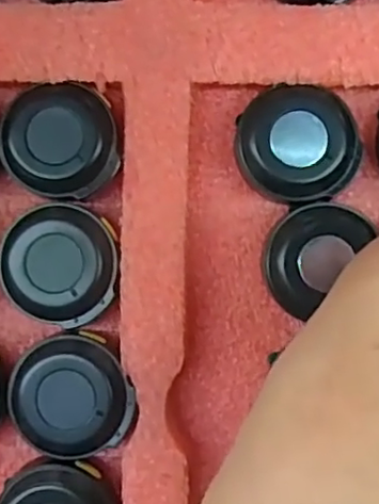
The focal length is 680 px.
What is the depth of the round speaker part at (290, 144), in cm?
17.1
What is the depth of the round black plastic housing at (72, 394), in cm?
16.9
